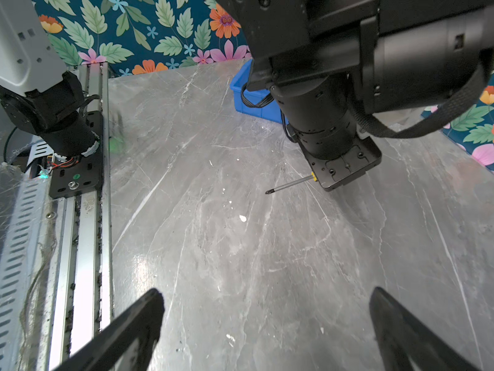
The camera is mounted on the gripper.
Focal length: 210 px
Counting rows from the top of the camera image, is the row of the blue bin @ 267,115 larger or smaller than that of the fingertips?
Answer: smaller
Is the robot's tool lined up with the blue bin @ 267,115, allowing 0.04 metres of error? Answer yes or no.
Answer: yes
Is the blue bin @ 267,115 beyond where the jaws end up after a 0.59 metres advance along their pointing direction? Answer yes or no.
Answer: no
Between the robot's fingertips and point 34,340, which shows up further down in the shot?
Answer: point 34,340
